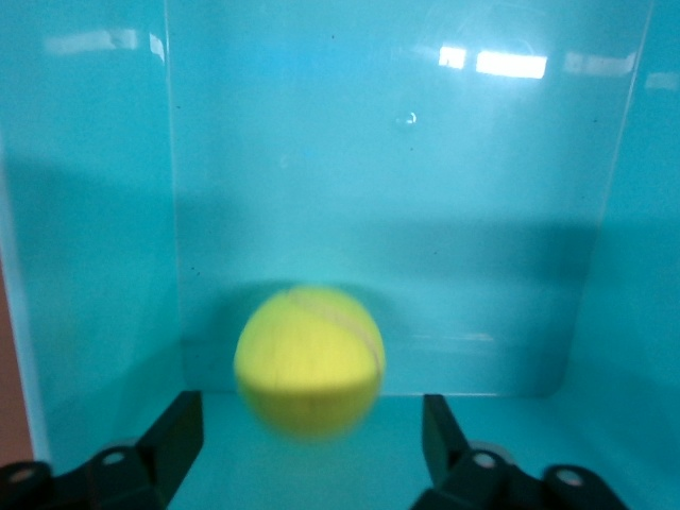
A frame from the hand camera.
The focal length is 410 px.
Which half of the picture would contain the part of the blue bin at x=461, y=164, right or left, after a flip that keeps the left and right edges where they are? Right.
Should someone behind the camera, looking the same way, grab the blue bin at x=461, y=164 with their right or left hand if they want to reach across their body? Left.
